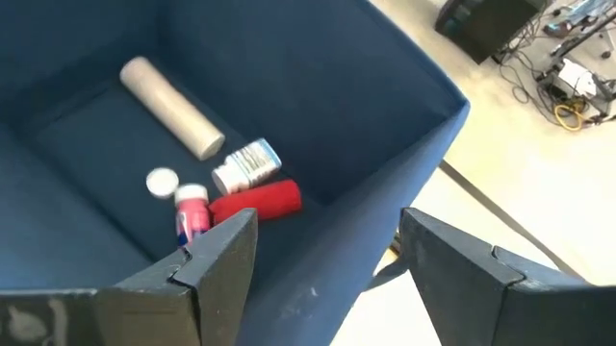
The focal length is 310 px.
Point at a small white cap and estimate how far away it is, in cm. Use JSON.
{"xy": [162, 181], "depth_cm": 38.2}
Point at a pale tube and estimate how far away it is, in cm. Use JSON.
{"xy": [172, 121], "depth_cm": 40.3}
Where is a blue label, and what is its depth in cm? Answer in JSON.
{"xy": [244, 165], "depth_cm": 40.5}
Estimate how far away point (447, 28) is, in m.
2.35
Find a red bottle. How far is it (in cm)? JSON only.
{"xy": [257, 201], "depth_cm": 38.8}
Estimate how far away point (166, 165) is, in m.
0.40
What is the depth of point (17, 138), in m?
0.35
